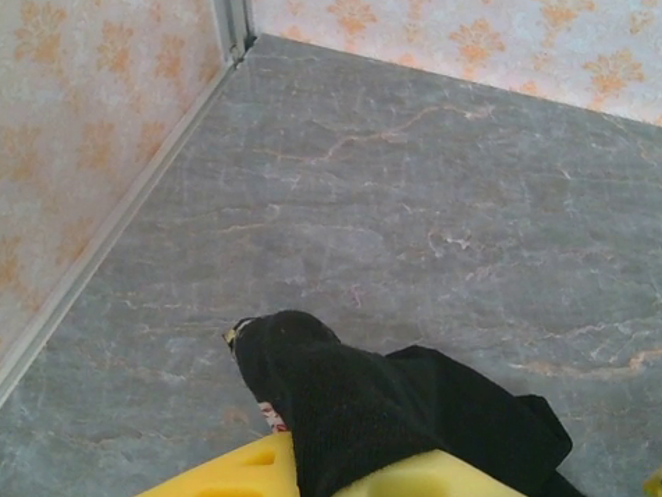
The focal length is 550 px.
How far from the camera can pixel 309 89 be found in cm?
60.4

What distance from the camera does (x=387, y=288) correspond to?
467mm

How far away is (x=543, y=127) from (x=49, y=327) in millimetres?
510

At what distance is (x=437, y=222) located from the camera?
0.505m

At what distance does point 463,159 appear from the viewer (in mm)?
548

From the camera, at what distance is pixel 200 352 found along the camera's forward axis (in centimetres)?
43.4

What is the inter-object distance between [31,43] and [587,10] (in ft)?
1.614

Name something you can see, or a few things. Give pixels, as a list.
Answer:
- black t-shirt (388, 400)

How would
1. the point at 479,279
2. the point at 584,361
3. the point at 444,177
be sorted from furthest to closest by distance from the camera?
the point at 444,177, the point at 479,279, the point at 584,361

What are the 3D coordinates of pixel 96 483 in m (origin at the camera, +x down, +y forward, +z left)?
(0.167, 0.380, 0.166)

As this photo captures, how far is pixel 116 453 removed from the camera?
0.391m

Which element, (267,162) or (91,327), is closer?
(91,327)

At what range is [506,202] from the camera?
51.8cm

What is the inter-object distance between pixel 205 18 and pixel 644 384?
0.566 m

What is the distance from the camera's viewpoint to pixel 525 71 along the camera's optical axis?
59.9cm

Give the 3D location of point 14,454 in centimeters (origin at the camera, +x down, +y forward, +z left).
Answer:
(15.1, 38.9, 23.2)

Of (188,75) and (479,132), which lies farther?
(188,75)

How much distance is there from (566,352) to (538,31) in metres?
0.327
